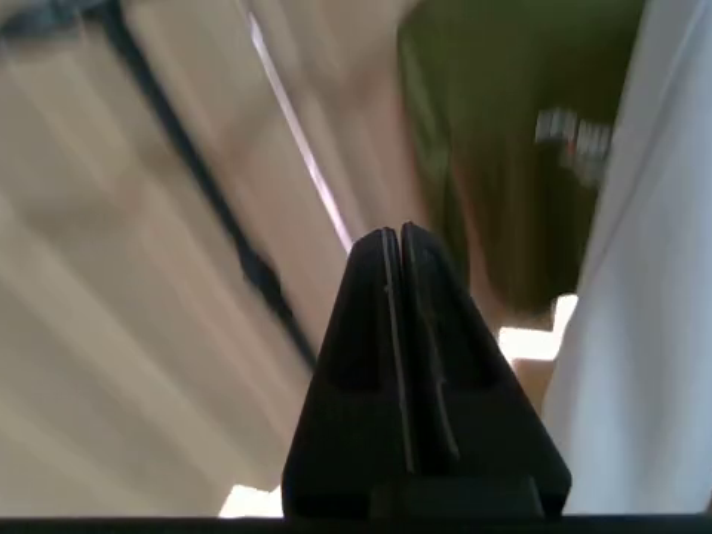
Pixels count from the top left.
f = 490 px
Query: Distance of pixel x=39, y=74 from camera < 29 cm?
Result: nope
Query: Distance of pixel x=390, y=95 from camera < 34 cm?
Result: nope
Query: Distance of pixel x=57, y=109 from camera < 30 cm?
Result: nope
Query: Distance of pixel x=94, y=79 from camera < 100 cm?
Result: yep
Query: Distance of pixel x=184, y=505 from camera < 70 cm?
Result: nope
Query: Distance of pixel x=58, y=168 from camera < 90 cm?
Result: yep
